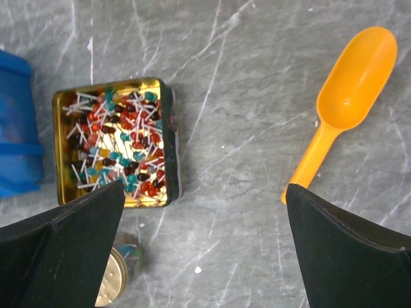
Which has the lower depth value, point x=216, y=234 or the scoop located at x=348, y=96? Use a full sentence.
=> Between point x=216, y=234 and the scoop located at x=348, y=96, the one more in the foreground is the scoop located at x=348, y=96.
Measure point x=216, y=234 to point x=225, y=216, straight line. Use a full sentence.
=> Going straight from point x=216, y=234 to point x=225, y=216 covers 3.0 cm.
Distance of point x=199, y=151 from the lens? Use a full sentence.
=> The camera is separated from point x=199, y=151 by 40.5 cm.
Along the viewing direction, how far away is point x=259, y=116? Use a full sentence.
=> Point x=259, y=116 is at a depth of 38.3 cm.
